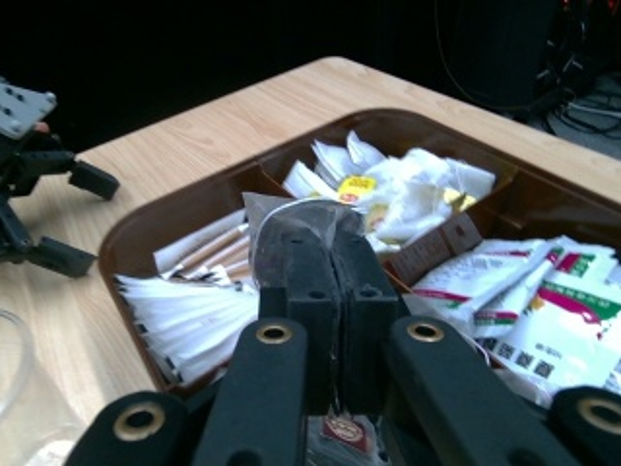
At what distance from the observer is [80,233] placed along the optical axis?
1.138 feet

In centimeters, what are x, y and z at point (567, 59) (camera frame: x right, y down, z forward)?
(98.8, -67.0, 167.6)

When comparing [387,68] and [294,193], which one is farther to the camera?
[387,68]

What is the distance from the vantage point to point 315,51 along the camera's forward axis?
1.480m

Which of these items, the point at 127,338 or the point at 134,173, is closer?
the point at 127,338

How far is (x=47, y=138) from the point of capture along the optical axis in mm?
331

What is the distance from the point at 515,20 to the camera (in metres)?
1.332

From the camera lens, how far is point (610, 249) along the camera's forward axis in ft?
0.786

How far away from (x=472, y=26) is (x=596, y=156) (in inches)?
46.92

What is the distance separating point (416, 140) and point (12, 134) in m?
0.275

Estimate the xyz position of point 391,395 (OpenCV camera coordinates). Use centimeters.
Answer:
(1.4, 2.9, 7.7)

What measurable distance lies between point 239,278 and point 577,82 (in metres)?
1.932

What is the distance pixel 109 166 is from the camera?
418 millimetres

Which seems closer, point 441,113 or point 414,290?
point 414,290

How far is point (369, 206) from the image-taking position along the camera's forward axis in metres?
0.267

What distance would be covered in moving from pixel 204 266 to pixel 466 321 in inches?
6.05

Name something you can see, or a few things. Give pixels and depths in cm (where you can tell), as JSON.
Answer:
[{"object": "clear packet", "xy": [303, 218]}, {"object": "tray", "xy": [129, 237], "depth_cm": 25.6}]

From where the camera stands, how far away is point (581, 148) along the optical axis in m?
0.393
